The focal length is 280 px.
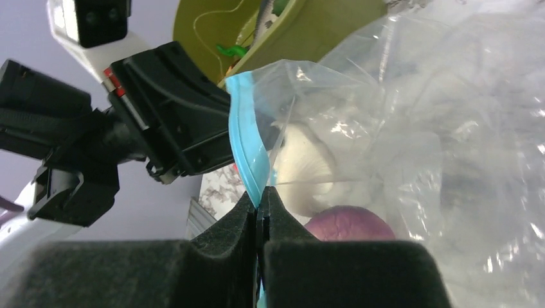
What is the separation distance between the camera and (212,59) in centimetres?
61.1

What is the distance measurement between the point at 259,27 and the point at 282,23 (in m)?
0.253

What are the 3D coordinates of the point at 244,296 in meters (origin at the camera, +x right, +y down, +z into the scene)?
(-0.007, 0.034, 0.066)

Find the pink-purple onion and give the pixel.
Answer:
[350, 224]

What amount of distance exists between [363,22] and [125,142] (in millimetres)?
302

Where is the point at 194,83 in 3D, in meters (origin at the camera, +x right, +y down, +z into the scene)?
(-0.061, -0.055, 0.212)

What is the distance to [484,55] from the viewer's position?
28.6cm

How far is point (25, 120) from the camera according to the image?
207mm

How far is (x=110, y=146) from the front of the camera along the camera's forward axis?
0.248 metres

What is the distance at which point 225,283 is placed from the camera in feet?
0.169

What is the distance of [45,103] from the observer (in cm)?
21.2

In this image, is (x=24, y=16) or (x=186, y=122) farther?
(x=24, y=16)

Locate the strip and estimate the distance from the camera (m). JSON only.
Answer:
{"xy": [244, 142], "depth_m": 0.127}

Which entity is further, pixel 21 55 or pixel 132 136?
pixel 21 55

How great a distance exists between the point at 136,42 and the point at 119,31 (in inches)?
0.54

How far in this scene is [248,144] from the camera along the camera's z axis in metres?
0.127

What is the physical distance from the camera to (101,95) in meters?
0.644

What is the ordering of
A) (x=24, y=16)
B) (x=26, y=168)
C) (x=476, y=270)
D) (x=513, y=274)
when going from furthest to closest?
(x=26, y=168) → (x=24, y=16) → (x=476, y=270) → (x=513, y=274)

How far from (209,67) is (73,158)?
1.312 feet
